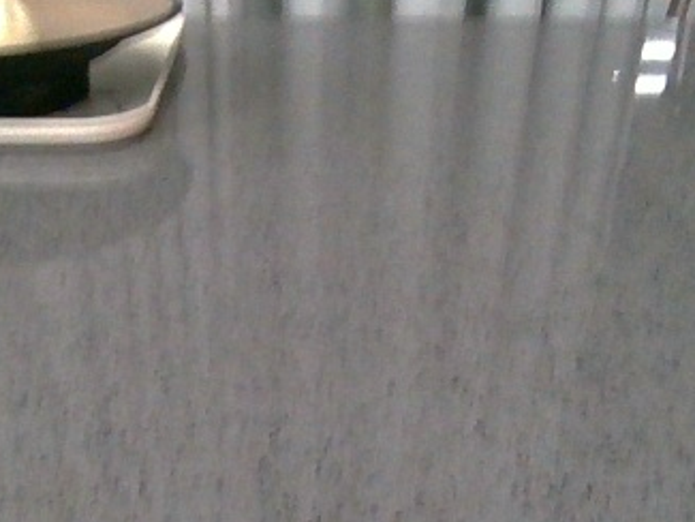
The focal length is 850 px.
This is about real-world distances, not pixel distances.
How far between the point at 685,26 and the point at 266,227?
0.509m

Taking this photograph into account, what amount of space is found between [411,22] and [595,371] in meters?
0.501

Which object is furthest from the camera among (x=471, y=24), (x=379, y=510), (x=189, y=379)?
(x=471, y=24)

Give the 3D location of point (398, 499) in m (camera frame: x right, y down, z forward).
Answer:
(0.012, 0.057, 0.202)

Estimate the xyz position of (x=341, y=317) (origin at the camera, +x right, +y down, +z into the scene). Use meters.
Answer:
(-0.002, 0.019, 0.280)

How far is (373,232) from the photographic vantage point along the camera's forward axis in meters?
0.340

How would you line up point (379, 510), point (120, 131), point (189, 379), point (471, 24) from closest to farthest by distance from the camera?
point (379, 510) < point (189, 379) < point (120, 131) < point (471, 24)

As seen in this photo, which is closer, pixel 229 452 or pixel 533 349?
pixel 229 452

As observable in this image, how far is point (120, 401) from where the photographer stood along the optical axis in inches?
9.14

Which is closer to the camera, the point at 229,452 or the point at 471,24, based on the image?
the point at 229,452

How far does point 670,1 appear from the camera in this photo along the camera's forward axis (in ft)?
2.506

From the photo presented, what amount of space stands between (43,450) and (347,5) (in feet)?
1.919

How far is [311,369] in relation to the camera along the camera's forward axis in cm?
25.2

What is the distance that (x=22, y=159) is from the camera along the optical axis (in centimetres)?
39.4

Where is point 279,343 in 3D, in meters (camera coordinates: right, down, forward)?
(-0.021, 0.026, 0.263)

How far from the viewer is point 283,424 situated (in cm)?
22.7

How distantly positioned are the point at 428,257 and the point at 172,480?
15.0 centimetres

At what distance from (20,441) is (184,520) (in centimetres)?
5.5

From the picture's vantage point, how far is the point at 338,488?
0.204 metres

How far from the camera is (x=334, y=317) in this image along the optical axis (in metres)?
0.280

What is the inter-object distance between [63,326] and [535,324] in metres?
0.153

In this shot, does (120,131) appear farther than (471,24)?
No

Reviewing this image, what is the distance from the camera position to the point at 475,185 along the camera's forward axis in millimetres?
391
